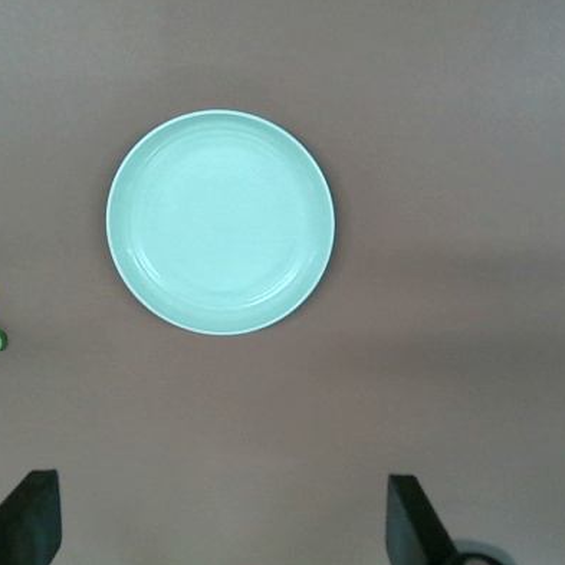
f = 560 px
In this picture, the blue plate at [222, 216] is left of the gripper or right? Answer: Left
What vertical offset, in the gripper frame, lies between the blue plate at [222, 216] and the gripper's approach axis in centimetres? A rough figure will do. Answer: 8 cm up
